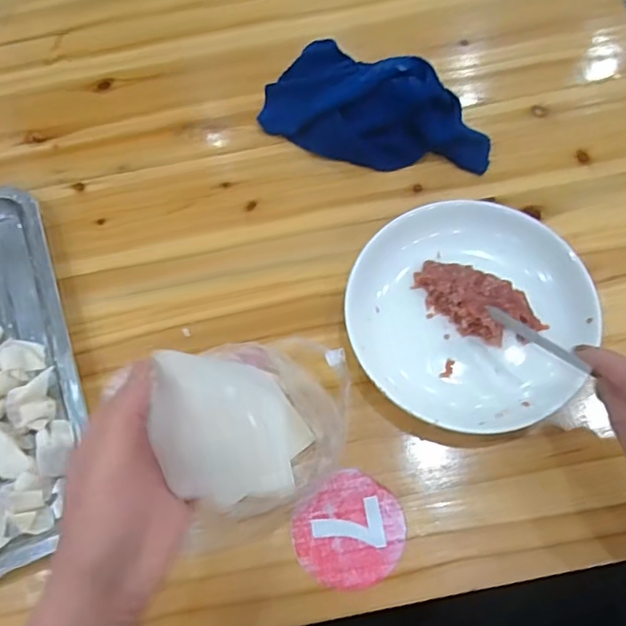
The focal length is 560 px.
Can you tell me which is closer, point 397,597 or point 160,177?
point 397,597

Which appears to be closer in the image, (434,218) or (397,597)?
(397,597)

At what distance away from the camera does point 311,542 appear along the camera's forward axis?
0.37 metres

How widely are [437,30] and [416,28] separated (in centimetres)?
2.0

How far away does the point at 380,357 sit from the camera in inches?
15.54

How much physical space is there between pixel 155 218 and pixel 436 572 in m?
0.35

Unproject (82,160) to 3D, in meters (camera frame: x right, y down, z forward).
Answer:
(-0.210, -0.139, 0.509)

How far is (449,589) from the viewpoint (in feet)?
1.20

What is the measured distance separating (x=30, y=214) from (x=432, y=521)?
1.315 ft

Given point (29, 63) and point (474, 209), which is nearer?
point (474, 209)

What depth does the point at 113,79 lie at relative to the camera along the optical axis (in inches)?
21.61

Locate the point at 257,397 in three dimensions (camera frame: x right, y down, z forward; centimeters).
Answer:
(-2.9, 4.4, 28.8)

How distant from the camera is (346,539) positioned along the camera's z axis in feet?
1.22

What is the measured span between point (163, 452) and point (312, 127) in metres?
0.31

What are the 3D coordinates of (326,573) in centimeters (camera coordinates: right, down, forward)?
(0.9, 16.9, 36.3)

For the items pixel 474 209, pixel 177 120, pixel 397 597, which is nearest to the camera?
pixel 397 597

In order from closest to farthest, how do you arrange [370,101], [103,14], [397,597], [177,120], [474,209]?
[397,597]
[474,209]
[370,101]
[177,120]
[103,14]

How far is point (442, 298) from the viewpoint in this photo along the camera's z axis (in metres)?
0.41

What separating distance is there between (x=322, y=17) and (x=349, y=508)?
472 mm

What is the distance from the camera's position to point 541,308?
1.365 feet

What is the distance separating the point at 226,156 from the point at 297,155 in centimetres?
6.4

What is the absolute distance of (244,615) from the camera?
1.179 feet

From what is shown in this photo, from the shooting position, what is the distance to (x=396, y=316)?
0.42m
